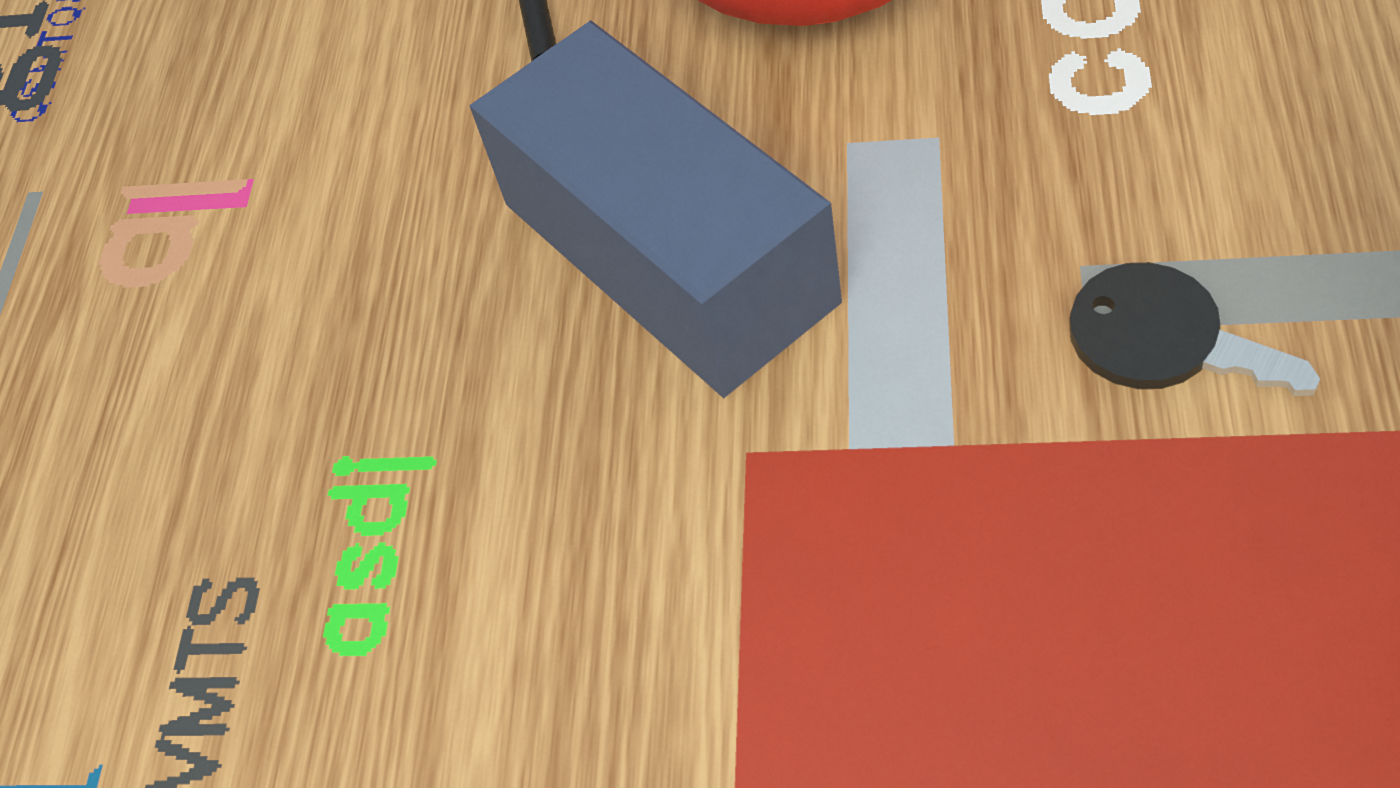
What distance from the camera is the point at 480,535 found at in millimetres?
288

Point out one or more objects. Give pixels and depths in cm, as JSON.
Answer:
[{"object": "key", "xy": [1169, 334], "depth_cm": 28.8}]

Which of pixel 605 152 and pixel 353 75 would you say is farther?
pixel 353 75

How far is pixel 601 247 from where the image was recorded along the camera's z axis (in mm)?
296

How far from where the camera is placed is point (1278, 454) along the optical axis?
0.275 metres

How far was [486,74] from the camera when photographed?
35.3cm

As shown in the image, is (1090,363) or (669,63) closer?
(1090,363)

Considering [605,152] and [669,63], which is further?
[669,63]

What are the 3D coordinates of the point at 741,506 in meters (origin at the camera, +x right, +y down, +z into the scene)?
(0.007, 0.020, 0.284)

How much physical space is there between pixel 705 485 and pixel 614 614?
1.14 inches

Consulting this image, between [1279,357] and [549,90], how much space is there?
14.1cm

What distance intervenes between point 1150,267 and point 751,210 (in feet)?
0.251

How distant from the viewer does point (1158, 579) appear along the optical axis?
26.5 cm

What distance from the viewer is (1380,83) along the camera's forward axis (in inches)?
12.46

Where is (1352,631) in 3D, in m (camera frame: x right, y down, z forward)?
(0.104, 0.038, 0.256)

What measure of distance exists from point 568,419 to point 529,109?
0.059 m

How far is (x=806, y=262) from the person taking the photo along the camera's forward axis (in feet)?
0.939

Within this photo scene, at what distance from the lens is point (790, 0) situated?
31.5cm
